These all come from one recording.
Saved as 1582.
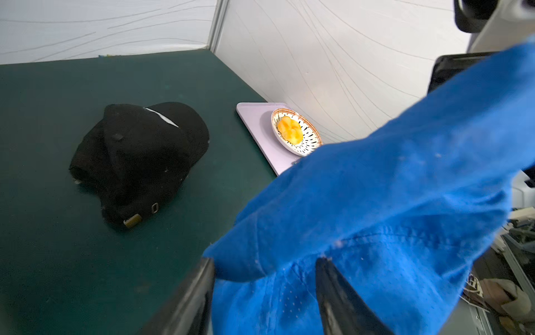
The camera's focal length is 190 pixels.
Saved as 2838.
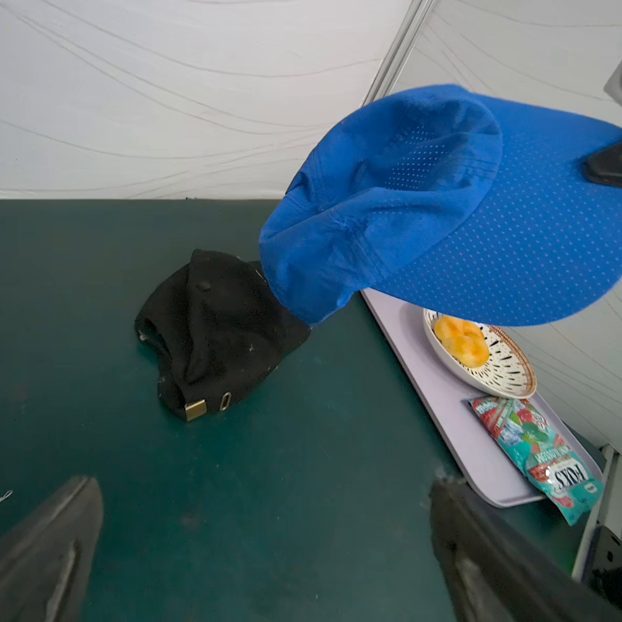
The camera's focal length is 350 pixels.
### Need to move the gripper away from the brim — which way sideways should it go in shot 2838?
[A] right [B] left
[B]

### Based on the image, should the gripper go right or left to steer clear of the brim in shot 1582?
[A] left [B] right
[B]

